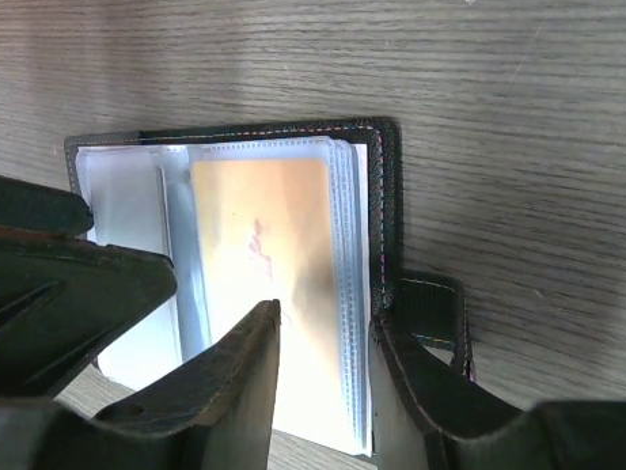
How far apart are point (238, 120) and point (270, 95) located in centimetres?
1.6

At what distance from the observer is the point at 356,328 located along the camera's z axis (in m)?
0.151

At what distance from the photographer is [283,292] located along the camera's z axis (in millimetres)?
163

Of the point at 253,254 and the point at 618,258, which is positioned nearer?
the point at 618,258

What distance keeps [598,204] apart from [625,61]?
0.029 meters

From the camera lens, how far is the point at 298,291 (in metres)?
0.159

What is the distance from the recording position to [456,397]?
0.271 ft

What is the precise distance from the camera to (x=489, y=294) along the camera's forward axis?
13.2 cm

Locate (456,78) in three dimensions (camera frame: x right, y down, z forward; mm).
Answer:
(34, -37, 127)

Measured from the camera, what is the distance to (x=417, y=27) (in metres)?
0.131

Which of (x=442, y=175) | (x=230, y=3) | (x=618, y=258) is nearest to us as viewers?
(x=618, y=258)

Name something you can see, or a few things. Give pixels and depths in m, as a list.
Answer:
- golden card (264, 230): 0.162 m

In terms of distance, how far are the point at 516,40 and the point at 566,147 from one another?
2.6 cm

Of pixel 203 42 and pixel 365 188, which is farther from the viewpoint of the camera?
pixel 203 42

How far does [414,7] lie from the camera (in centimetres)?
13.0

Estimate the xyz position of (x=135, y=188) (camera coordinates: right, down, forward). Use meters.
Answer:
(-0.065, -0.017, 0.197)

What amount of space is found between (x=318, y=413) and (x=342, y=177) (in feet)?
0.247

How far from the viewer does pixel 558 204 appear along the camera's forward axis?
11.8cm
